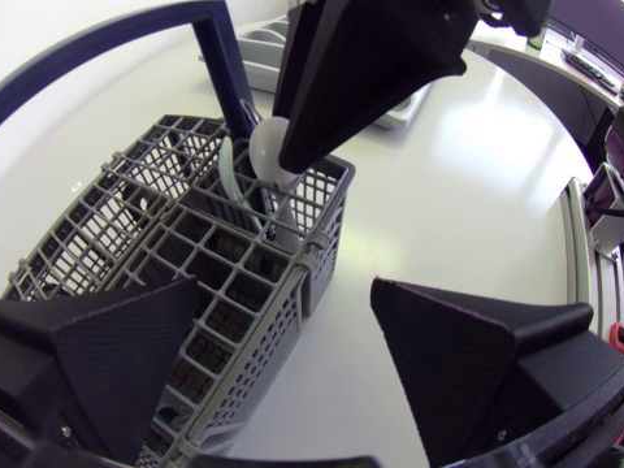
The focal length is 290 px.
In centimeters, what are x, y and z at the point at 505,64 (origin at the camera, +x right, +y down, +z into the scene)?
(126.5, -102.8, 134.4)

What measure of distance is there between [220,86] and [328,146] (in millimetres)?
76

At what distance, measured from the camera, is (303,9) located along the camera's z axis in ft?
0.381

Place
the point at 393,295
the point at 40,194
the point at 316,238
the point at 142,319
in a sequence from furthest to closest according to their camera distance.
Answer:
the point at 40,194, the point at 316,238, the point at 393,295, the point at 142,319

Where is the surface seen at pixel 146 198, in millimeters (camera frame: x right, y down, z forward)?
(-93, -19, 147)

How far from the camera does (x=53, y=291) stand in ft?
0.353

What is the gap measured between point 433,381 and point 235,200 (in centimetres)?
11.5

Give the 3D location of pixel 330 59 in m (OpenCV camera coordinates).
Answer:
(0.007, -0.054, 0.081)

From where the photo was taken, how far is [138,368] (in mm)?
61

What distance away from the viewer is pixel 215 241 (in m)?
0.142

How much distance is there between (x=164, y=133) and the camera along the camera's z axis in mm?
174

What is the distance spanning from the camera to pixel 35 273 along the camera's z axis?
0.117m

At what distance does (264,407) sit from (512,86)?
71.7 cm

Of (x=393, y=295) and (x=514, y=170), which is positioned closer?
(x=393, y=295)

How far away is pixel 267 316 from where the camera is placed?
0.364ft

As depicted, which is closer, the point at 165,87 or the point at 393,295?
the point at 393,295

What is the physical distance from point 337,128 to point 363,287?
16.8 cm

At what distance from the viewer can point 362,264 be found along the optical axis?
0.255m

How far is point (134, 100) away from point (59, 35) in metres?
0.259

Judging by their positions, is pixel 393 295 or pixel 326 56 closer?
pixel 326 56

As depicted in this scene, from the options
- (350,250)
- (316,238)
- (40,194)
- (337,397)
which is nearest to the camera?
(316,238)

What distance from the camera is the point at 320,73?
85 mm

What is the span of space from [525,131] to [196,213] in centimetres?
51.4
